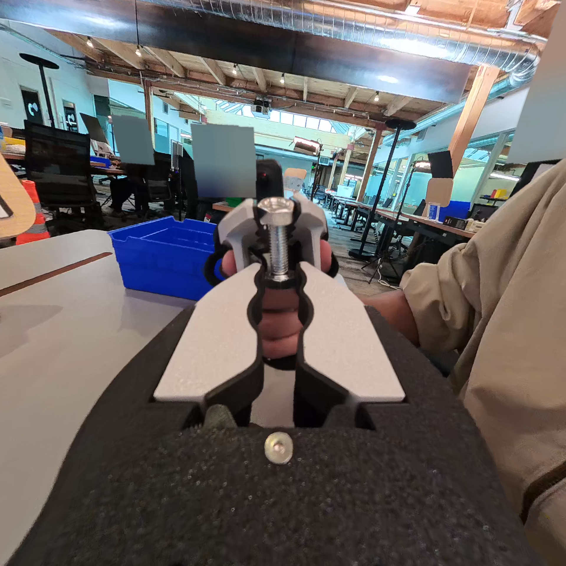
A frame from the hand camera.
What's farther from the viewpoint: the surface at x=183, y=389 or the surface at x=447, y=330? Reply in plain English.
Looks like the surface at x=447, y=330.
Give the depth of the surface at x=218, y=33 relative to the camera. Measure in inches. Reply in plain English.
129.3 inches.
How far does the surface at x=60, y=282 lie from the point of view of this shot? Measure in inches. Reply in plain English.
About 16.3 inches from the camera.
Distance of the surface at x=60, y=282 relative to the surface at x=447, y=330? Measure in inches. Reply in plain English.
Around 25.4 inches, point to point.
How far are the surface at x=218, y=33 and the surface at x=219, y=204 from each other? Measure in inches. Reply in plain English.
Roughly 129.9 inches.
